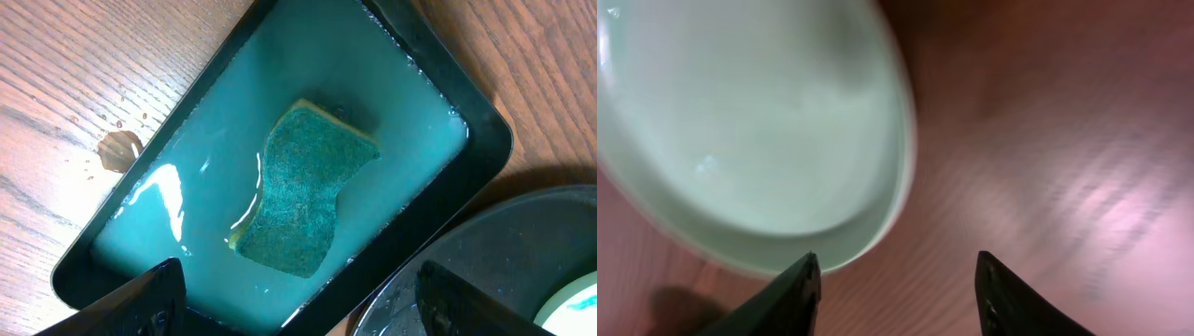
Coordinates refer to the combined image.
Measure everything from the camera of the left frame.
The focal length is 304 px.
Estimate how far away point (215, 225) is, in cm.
22.7
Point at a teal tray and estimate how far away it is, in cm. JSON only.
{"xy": [294, 299], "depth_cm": 26.6}
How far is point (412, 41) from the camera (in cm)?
18.7
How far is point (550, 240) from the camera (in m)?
0.29
